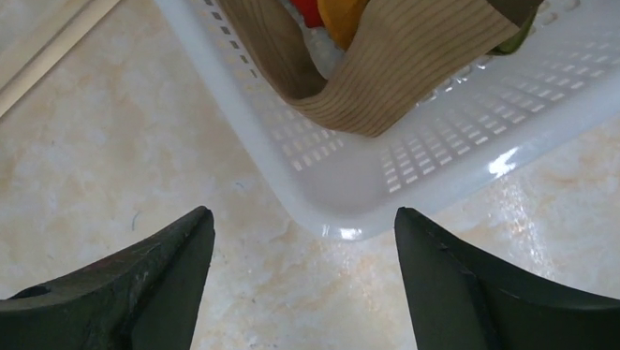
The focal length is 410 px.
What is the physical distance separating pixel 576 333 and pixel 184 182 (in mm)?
332

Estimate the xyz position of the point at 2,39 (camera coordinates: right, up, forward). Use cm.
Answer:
(-28.7, 12.6, 37.4)

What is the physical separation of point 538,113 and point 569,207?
0.129 m

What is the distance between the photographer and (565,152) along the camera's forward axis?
280 mm

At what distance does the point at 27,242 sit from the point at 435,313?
425mm

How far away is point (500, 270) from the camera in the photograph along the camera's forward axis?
8.8 cm

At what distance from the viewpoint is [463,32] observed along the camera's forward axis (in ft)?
0.791

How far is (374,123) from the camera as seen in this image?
27.6 centimetres

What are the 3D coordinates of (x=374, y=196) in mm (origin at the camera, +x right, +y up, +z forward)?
(35, -12, 221)

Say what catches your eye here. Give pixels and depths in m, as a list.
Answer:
- basket [480, 119]: 0.231 m

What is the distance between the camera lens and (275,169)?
8.58 inches

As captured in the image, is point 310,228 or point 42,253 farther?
point 42,253

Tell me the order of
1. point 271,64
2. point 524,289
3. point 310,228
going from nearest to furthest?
1. point 524,289
2. point 310,228
3. point 271,64

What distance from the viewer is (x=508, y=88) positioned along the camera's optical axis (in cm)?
24.6

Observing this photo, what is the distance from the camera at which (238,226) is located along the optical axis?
0.345 metres

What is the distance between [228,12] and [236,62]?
0.038m

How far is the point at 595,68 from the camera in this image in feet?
0.639

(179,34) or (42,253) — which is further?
(42,253)
